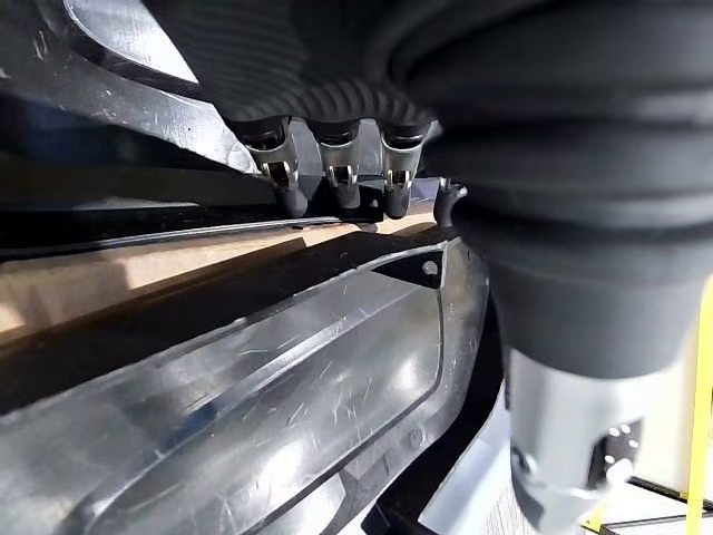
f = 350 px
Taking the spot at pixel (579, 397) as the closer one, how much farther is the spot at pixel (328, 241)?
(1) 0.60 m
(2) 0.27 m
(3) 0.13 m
(3)
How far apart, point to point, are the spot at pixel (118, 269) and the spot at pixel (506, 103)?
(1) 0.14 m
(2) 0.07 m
(1)
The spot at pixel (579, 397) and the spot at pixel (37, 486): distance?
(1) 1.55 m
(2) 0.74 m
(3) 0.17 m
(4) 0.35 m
(3)
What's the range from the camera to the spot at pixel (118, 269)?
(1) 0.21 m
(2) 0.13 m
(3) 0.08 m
(2)
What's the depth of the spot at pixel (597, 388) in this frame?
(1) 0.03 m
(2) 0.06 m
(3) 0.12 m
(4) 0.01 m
(2)
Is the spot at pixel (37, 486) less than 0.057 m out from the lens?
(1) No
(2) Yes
(1)
